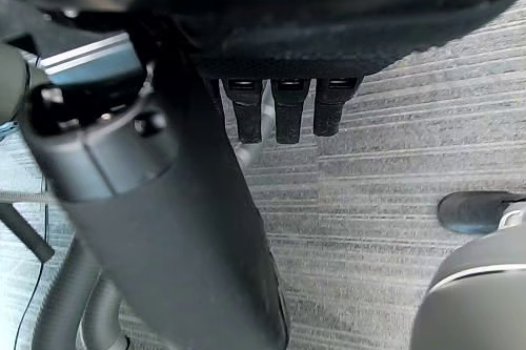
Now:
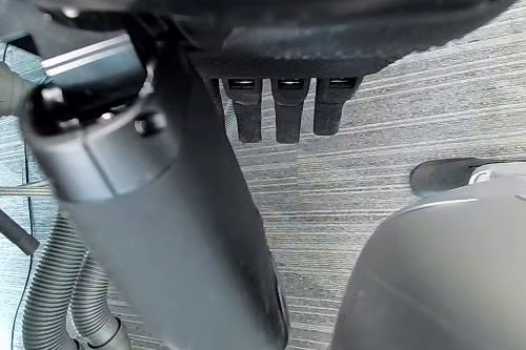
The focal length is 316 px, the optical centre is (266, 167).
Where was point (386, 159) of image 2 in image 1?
[412, 187]
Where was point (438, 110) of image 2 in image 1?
[469, 140]
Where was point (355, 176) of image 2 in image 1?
[378, 202]
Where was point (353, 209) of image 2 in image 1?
[376, 237]
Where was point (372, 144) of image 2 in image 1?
[398, 171]
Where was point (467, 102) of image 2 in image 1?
[501, 133]
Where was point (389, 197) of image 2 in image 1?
[414, 227]
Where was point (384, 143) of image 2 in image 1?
[410, 170]
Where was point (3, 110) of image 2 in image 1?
hidden
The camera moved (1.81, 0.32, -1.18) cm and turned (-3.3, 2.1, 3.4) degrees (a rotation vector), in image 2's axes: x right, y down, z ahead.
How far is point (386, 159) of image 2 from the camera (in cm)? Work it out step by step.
Match in image 1: (412, 187)
Lens distortion: small
With the camera's turn undone = (412, 187) rotated by (3.3, -2.1, -3.4) degrees = (398, 160)
Parallax in x = 398 − 386 = 12 px
Pixels from centre = 398 − 266 = 132 px
Depth = (focal length × move right − pixels from centre × move ahead) / parallax = (316 × 1.81 − 132 × (-1.18)) / 12 = (571.96 − (-155.76)) / 12 = 727.72 / 12 = 60.6 cm
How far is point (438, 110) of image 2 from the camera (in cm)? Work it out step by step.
Match in image 1: (469, 140)
Lens distortion: small
With the camera's turn undone = (469, 140) rotated by (3.3, -2.1, -3.4) degrees = (452, 111)
Parallax in x = 452 − 438 = 14 px
Pixels from centre = 452 − 266 = 186 px
Depth = (focal length × move right − pixels from centre × move ahead) / parallax = (316 × 1.81 − 186 × (-1.18)) / 14 = (571.96 − (-219.48)) / 14 = 791.44 / 14 = 56.5 cm
